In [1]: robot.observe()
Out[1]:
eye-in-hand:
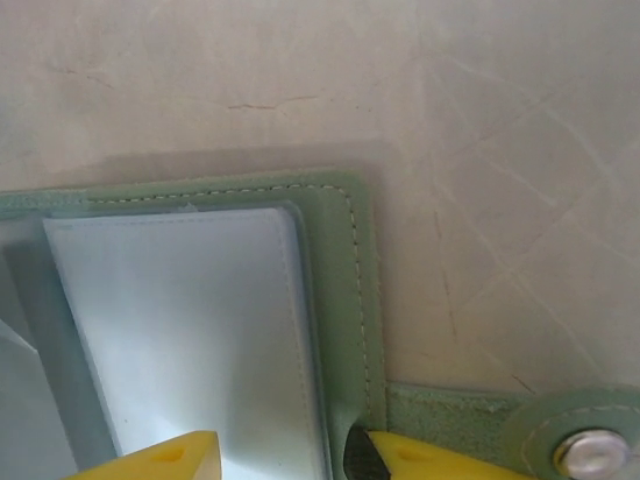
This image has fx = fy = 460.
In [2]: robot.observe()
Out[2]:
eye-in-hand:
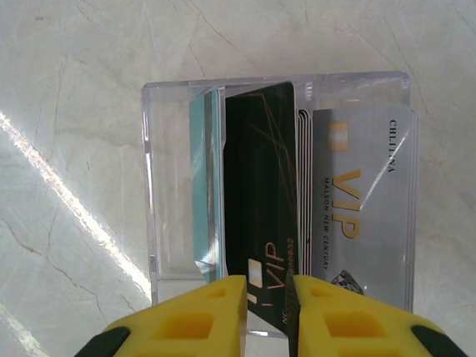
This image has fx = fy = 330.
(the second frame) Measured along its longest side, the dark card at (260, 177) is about 9.0 cm.
